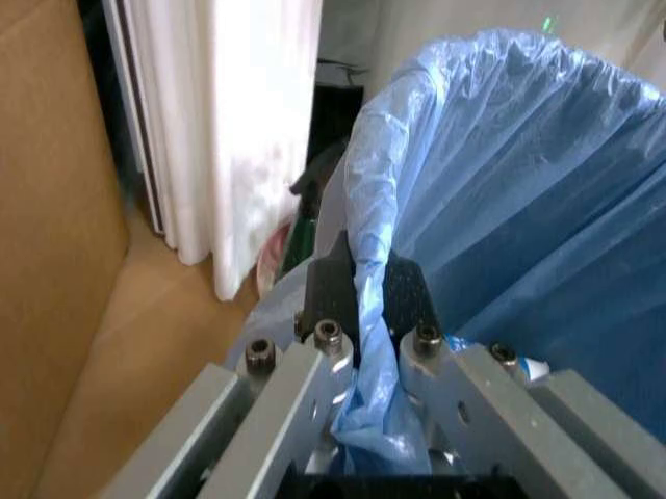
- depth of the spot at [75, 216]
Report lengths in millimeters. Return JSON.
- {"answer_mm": 382}
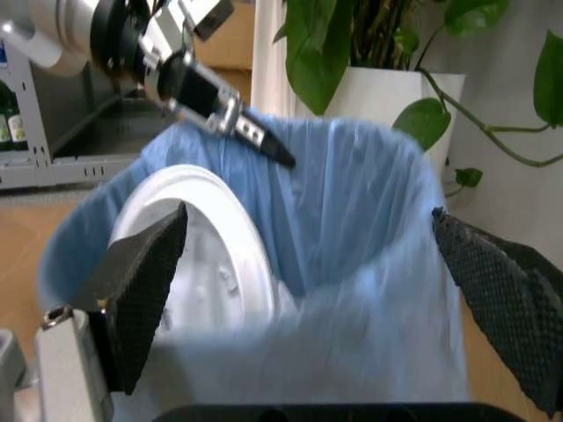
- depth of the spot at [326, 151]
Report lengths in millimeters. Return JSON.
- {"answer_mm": 279}
